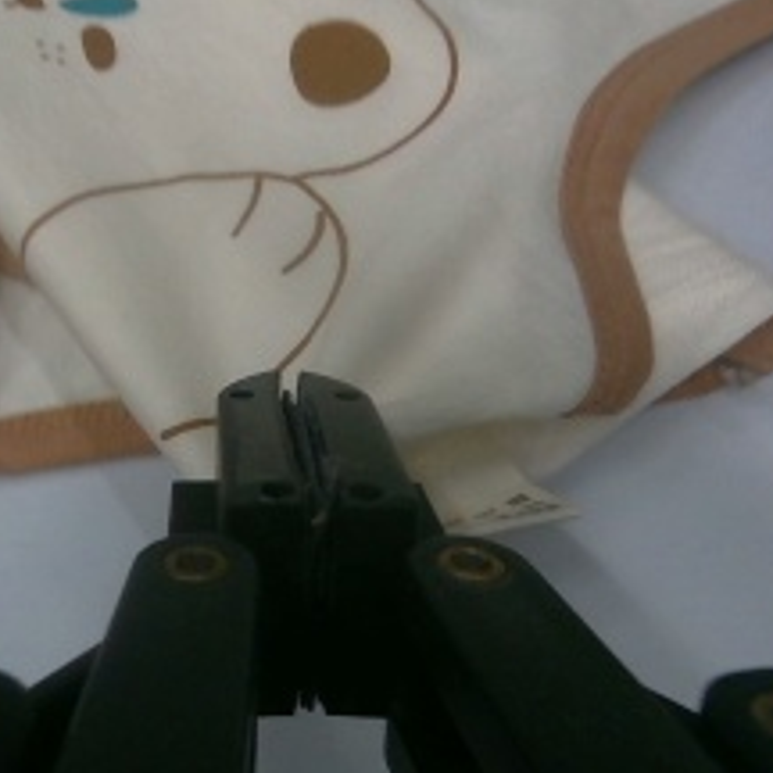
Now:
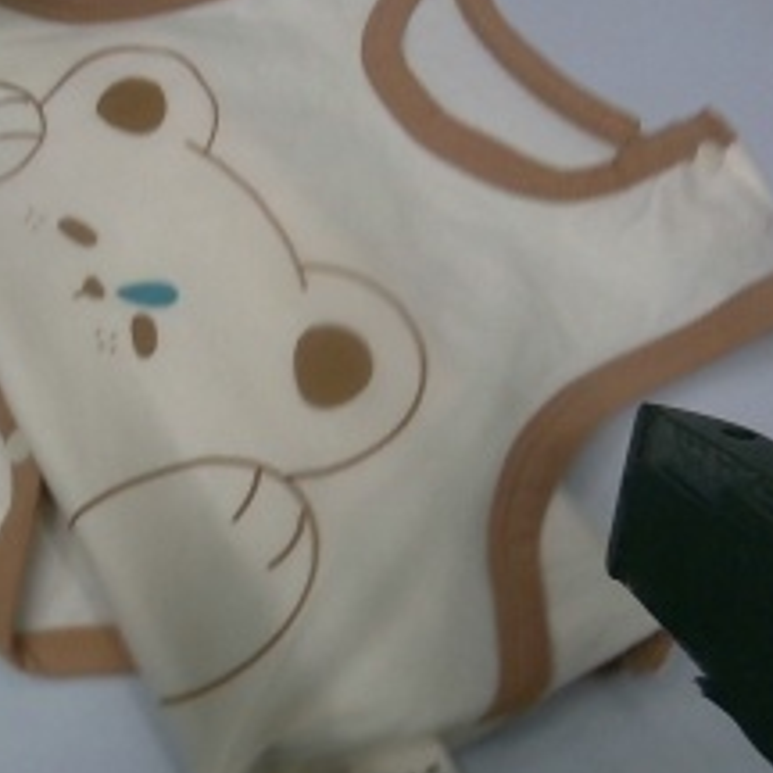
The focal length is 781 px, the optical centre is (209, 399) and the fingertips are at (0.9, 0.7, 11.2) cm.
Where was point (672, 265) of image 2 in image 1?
out of view
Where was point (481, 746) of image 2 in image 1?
[568, 474]
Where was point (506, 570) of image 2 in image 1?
[588, 245]
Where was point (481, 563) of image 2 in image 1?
[556, 236]
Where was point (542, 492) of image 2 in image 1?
[620, 164]
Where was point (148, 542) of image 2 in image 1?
[125, 253]
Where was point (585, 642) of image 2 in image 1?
[691, 330]
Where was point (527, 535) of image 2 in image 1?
[607, 211]
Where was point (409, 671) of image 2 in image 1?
[480, 352]
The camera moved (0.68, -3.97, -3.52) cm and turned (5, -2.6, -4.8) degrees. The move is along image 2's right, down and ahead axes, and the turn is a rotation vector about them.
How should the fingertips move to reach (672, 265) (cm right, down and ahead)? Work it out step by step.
Same point in image 1: out of view, so can't triangulate
Depth by eye ≈ 20.8 cm
Right of the camera = (x − centre x) × depth ÷ focal length = (672 − 209) × 20.8 ÷ 781 = 12.3 cm
Down from the camera = (y − centre y) × depth ÷ focal length = (265 − 399) × 20.8 ÷ 781 = -3.6 cm
From the fingertips = (right, down, depth) − fingertips = (12.3, -3.6, 20.8) − (0.9, 0.7, 11.2) = (11.4, -4.3, 9.6) cm
Is that point where the fingertips would close? no
